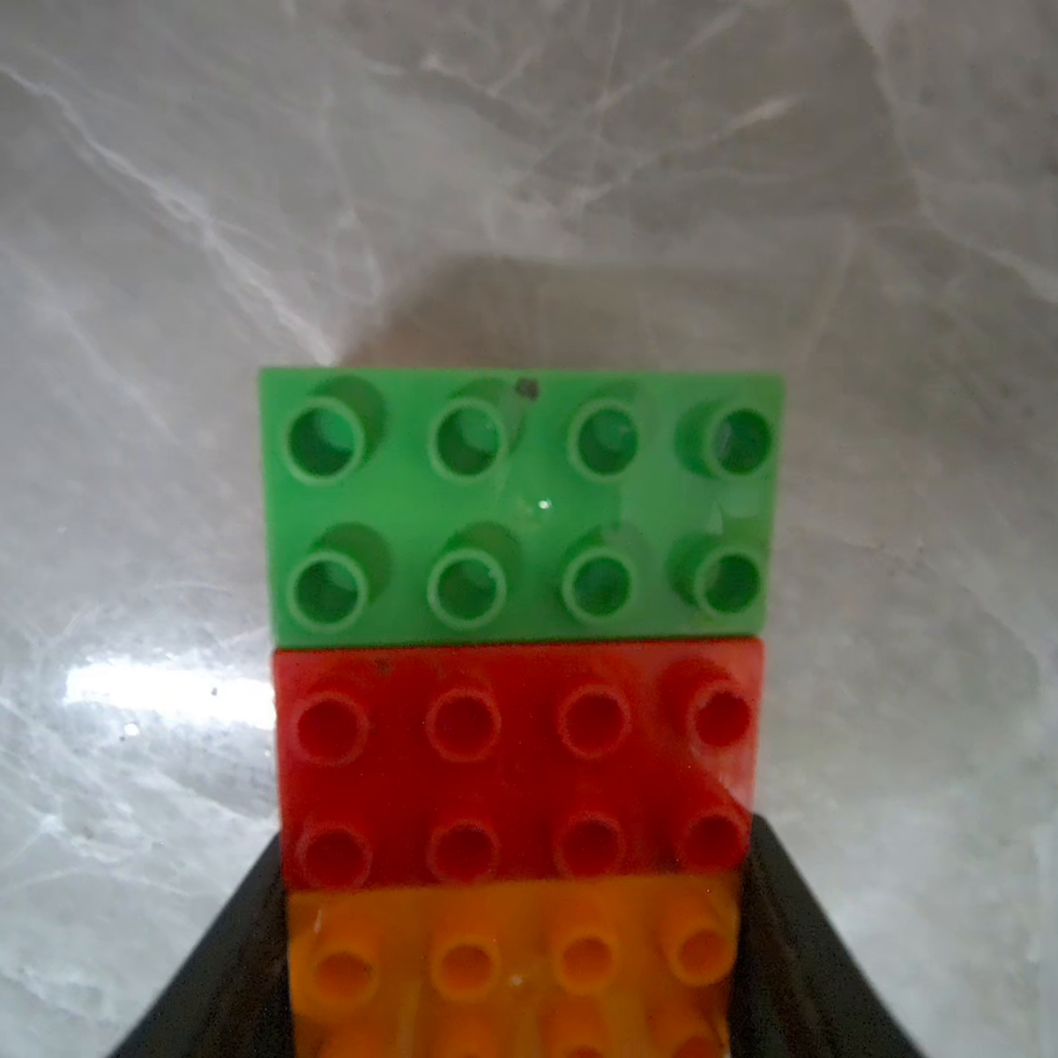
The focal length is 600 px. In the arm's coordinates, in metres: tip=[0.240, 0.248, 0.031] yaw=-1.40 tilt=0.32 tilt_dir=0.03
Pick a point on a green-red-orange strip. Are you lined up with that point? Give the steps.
Green-red-orange strip: at (518, 513)
Spot straight below the gripper: (476, 865)
Offset right in the image ≈ 0.004 m
Offset up in the image ≈ 0.054 m
Image right, in the arm's axes = (cos(yaw), sin(yaw)) = (cos(-1.40), sin(-1.40)) = (0.170, -0.985)
Image up, in the arm's axes = (-sin(yaw), cos(yaw)) = (0.985, 0.170)
Move = offset right × image right + offset up × image up = 0.004 × (0.170, -0.985) + 0.054 × (0.985, 0.170) = (0.054, 0.005) m
Goal = tip + move = (0.240, 0.248) + (0.054, 0.005) = (0.294, 0.253) m
Distance to move = √(0.054² + 0.005²) = 0.054 m
Lined up (within 0.02 m)? 0.054 ≥ 0.02, so no
